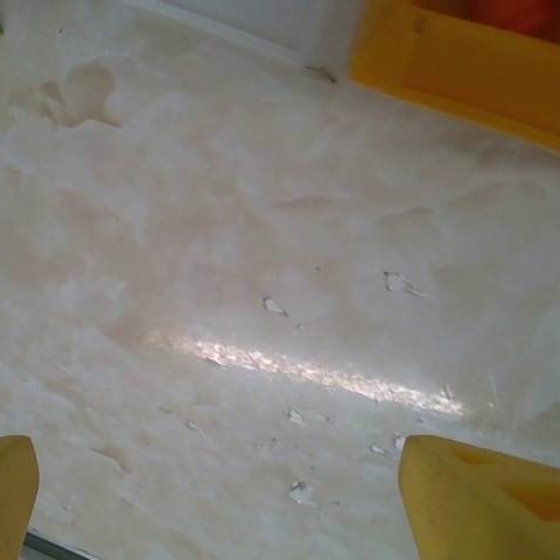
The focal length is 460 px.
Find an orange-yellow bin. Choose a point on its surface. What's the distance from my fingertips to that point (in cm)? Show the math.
Where the fingertips would meet: at (219, 458), depth ≈ 9.3 cm
Orange-yellow bin: at (473, 70), depth ≈ 11.9 cm
Ahead = object depth - fingertip depth = 11.9 - 9.3 = 2.6 cm
Right of the fingertips ≈ 6.7 cm
Down from the fingertips ≈ -9.2 cm
Total distance = √(ahead² + right² + down²) = √(2.6² + 6.7² + (-9.2)²) = 11.7 cm
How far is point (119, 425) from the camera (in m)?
0.26
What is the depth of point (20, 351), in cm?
26.9
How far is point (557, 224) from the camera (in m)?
0.16
